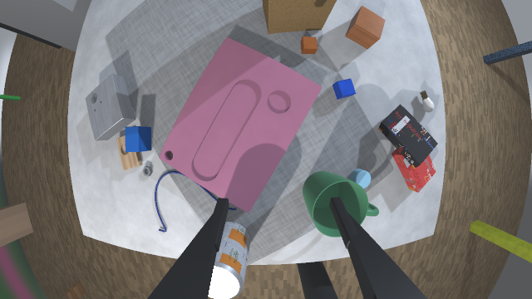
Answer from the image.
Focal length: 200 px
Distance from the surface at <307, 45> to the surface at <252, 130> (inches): 6.2 inches
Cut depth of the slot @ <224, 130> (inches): 0.2 inches
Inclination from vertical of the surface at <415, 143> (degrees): 61°
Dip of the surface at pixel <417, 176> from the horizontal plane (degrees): 0°
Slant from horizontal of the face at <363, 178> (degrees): 0°
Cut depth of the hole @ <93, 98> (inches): 0.3 inches
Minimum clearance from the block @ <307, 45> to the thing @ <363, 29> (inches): 2.5 inches
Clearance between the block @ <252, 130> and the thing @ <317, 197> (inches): 2.0 inches
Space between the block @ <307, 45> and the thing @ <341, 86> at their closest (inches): 2.3 inches
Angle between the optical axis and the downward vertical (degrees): 4°
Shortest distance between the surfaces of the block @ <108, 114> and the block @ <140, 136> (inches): 0.7 inches
